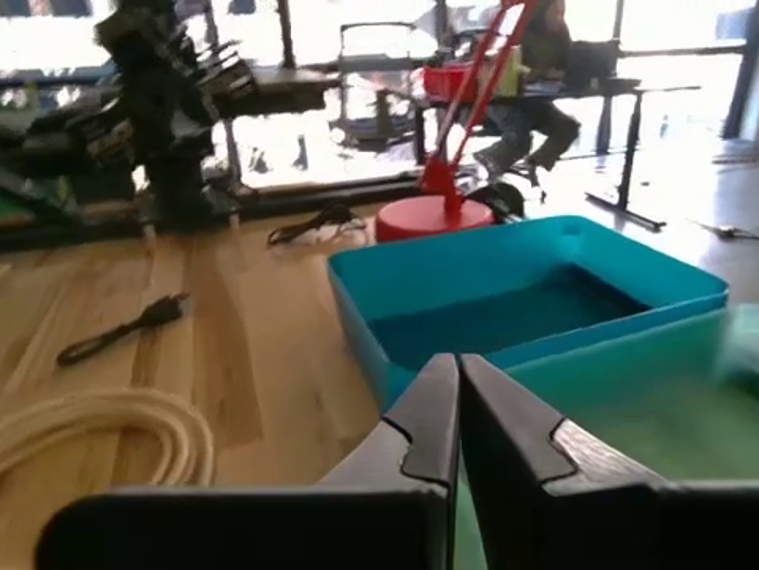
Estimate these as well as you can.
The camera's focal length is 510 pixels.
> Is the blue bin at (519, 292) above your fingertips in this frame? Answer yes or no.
Yes
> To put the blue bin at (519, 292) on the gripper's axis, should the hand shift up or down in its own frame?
Down
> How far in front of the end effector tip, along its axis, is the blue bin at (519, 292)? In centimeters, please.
36.9 centimeters
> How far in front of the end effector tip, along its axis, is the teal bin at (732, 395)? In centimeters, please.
20.3 centimeters
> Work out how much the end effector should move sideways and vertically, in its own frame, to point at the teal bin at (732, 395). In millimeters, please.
206 millimeters right, 136 millimeters down
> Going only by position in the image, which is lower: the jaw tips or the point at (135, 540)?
The point at (135, 540)
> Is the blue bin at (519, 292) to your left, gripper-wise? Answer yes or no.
No
